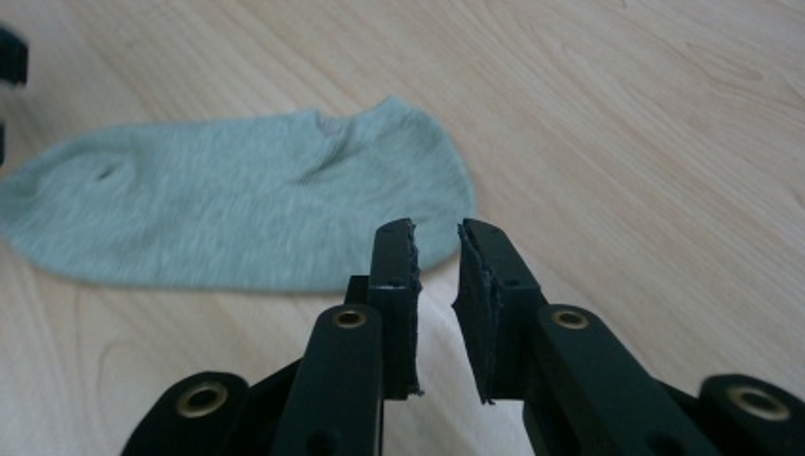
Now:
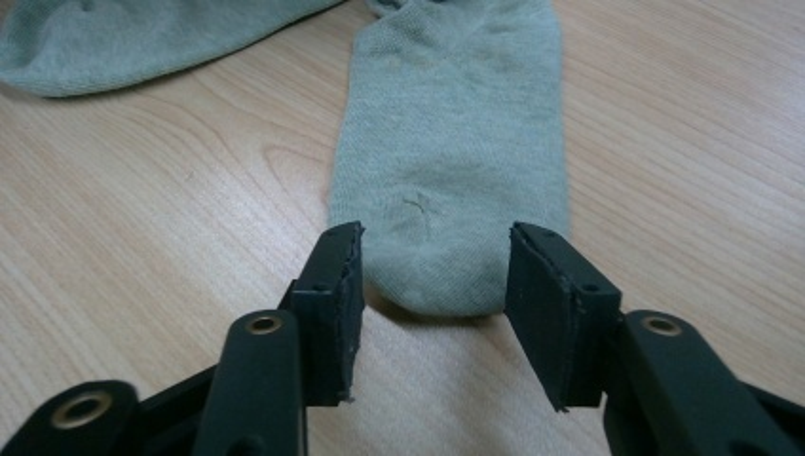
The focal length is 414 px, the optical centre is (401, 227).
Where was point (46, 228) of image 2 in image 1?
out of view
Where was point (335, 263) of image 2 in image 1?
on the gripper
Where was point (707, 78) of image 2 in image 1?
out of view
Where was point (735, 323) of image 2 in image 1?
out of view
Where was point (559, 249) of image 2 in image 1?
on the gripper
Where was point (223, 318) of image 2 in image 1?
out of view
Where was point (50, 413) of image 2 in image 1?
on the gripper
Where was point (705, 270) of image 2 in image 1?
out of view
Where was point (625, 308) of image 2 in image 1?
on the gripper
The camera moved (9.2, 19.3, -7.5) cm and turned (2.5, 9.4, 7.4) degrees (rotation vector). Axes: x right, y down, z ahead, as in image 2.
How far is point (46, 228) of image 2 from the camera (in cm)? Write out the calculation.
Match in image 1: out of view, so can't triangulate
Depth ~ 12.3 cm
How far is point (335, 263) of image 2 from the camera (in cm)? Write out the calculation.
Match in image 1: it moves with the camera, so can't triangulate
Depth ~ 7.8 cm
